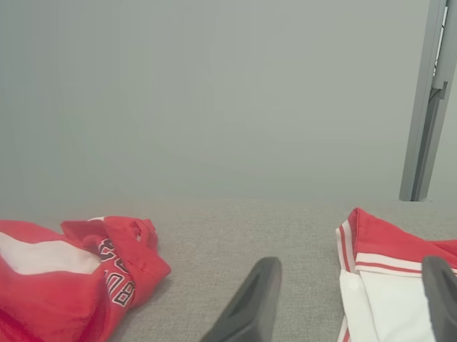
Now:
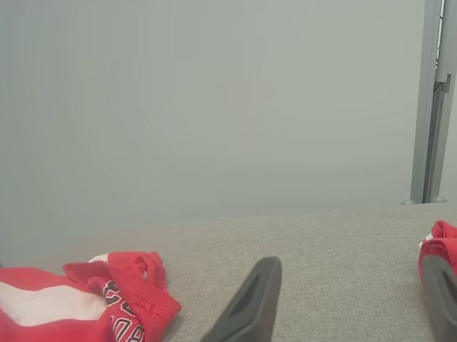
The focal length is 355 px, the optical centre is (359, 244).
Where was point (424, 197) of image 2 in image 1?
[412, 196]
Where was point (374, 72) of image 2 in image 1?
[374, 71]
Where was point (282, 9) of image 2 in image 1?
[290, 2]
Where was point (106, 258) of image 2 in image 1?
[103, 219]
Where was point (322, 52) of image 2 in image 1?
[325, 48]
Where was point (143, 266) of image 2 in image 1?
[137, 231]
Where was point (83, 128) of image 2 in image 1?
[83, 99]
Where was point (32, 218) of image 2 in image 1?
[24, 184]
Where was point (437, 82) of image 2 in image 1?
[433, 89]
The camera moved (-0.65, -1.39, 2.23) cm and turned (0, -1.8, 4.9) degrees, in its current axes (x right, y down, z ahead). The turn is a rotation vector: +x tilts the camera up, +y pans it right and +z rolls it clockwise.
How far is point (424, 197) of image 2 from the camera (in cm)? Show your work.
Same point in image 1: (412, 196)
Lens distortion: small
Without the rotation = (412, 196) rotated by (0, 1.8, -4.9) degrees = (419, 191)
Parallax in y = 191 - 197 = -6 px, too small to triangulate
Depth: about 80.4 cm
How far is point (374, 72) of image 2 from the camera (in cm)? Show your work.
Same point in image 1: (374, 71)
Lens distortion: small
Without the rotation = (374, 71) rotated by (0, 1.8, -4.9) degrees = (370, 70)
Parallax in x = 370 - 374 = -4 px, too small to triangulate
Depth: about 65.4 cm
